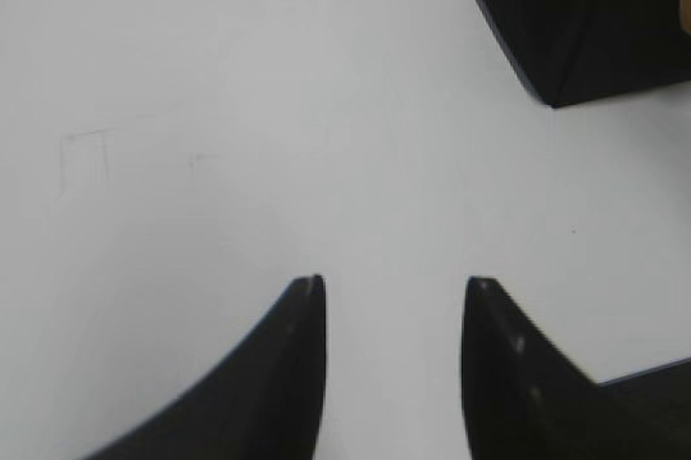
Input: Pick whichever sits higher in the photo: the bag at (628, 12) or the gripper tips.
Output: the bag at (628, 12)
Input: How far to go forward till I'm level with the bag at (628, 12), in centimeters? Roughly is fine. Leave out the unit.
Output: 27
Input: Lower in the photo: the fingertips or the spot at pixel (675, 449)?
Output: the spot at pixel (675, 449)
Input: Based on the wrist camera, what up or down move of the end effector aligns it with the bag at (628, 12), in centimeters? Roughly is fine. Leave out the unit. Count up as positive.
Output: +2
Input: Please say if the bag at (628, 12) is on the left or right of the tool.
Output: right
